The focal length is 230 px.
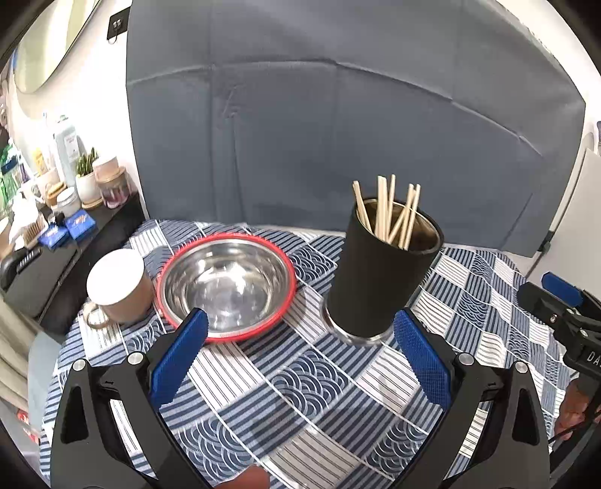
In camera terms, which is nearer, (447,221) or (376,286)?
(376,286)

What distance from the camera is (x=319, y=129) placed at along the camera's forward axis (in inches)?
13.23

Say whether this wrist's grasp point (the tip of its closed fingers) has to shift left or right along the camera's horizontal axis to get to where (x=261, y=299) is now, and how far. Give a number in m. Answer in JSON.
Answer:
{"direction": "left", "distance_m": 0.050}

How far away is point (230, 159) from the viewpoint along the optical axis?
373 mm

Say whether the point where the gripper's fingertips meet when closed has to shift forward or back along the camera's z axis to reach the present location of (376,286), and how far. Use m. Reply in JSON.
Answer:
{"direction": "forward", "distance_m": 0.095}

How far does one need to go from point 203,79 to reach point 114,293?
34.3 centimetres

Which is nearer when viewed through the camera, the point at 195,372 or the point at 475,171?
the point at 195,372

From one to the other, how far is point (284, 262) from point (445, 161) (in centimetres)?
35.0

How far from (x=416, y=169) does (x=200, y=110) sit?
39.5cm

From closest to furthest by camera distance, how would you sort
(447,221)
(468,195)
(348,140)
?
(348,140), (468,195), (447,221)

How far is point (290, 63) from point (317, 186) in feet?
0.720

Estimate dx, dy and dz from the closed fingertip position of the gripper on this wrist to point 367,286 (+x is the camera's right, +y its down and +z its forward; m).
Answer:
(0.072, 0.008, 0.100)

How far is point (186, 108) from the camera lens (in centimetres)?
30.9

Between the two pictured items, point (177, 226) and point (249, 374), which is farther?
point (177, 226)

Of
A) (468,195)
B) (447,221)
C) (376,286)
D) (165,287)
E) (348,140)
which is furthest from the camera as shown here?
(447,221)

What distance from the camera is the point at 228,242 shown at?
33.8 centimetres

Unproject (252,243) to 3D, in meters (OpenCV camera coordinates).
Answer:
(-0.068, -0.003, 0.338)

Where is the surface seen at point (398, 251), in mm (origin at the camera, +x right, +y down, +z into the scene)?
(90, 6, 194)

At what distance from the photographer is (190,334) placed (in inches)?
3.53

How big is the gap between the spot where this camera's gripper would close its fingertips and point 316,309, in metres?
0.207

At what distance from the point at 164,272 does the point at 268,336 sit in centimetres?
16.4

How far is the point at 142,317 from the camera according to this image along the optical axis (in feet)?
0.865

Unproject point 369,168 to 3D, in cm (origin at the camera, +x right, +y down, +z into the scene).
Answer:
(12.3, -13.4, 37.7)

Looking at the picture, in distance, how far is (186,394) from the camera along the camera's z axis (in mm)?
204

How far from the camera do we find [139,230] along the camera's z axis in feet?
1.374

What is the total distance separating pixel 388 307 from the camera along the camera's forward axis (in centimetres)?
24.3

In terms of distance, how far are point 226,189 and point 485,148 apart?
528 millimetres
